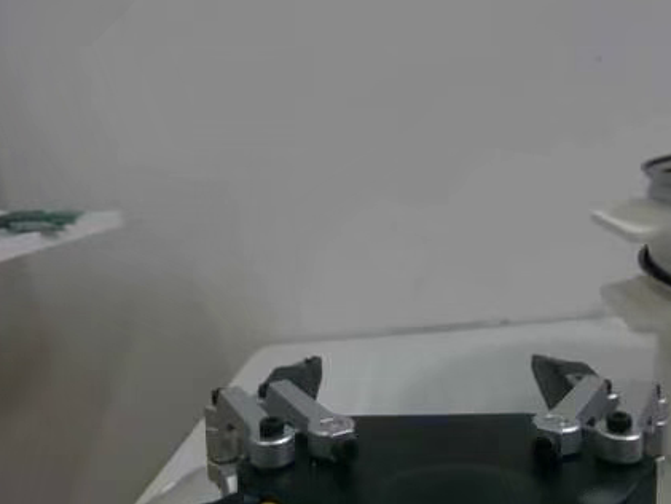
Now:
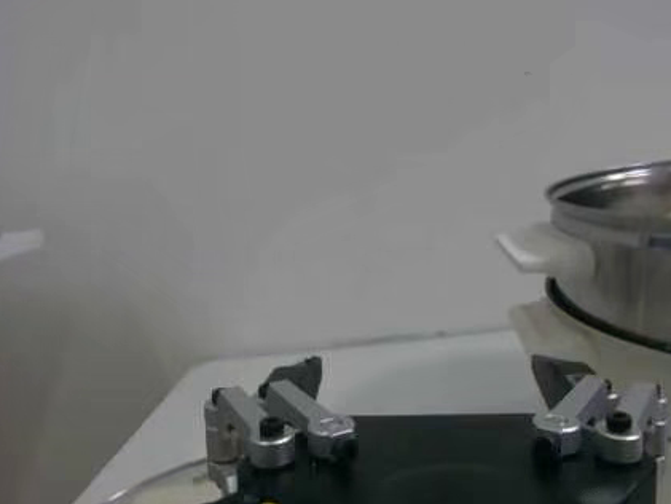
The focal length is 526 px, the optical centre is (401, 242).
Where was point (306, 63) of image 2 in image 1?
[377, 49]
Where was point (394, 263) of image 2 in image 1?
[458, 251]
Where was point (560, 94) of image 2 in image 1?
[632, 80]
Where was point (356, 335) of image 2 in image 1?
[418, 323]
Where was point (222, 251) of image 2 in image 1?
[288, 236]
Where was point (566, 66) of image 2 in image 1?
[640, 51]
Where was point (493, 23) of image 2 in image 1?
[565, 8]
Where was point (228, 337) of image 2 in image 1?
[291, 322]
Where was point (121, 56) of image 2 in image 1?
[198, 44]
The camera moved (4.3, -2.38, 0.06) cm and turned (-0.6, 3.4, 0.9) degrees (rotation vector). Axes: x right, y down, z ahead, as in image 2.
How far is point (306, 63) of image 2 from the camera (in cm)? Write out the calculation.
Same point in image 1: (377, 49)
Lens distortion: small
Without the rotation = (377, 49) rotated by (0.6, -3.4, -0.9) degrees = (342, 42)
Disparity in x = 342 - 306 = 36 px
Pixels from centre = 342 - 401 = -59 px
Depth = (focal length · move right - pixels from centre · move ahead) / disparity = (526 · 4.3 - (-59) · 0.06) / 36 = (2261.8 - (-3.54)) / 36 = 2265.34 / 36 = 62.9 cm
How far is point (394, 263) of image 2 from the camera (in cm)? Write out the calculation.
Same point in image 1: (458, 251)
Lens distortion: small
Without the rotation = (458, 251) rotated by (0.6, -3.4, -0.9) degrees = (427, 245)
Disparity in x = 427 - 394 = 33 px
Pixels from centre = 427 - 401 = 26 px
Depth = (focal length · move right - pixels from centre · move ahead) / disparity = (526 · 4.3 - 26 · 0.06) / 33 = (2261.8 - 1.56) / 33 = 2260.24 / 33 = 68.5 cm
